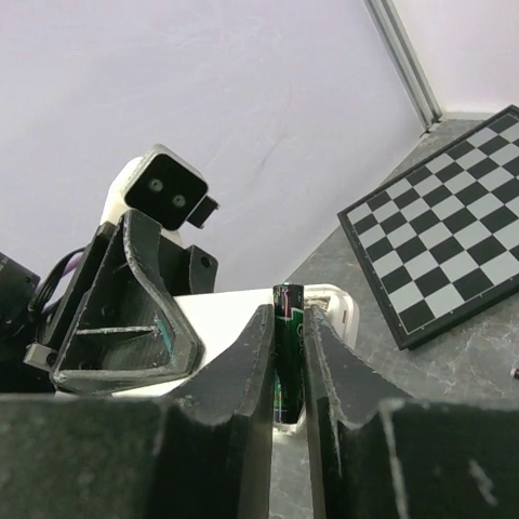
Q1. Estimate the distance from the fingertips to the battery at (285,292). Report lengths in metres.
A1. 0.009 metres.

